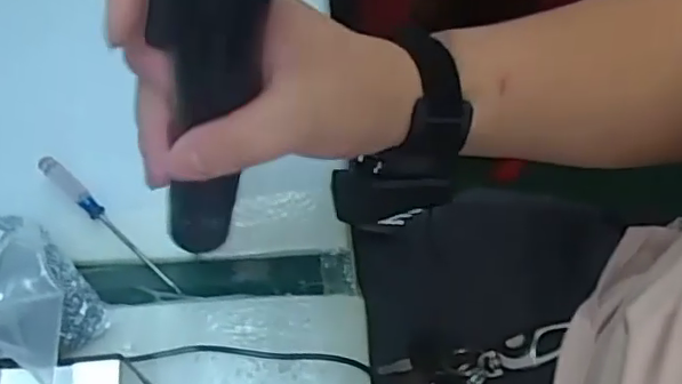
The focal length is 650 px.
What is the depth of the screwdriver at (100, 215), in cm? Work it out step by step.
Edges: (41, 158), (180, 297)
Physical size across the view ≈ 11.9 cm
Size in pixels = √((180 − 41)² + (297 − 158)²) = 197 px
Depth = focal length × physical size / size in pixels = 650 × 11.9 / 197 = 39.3 cm
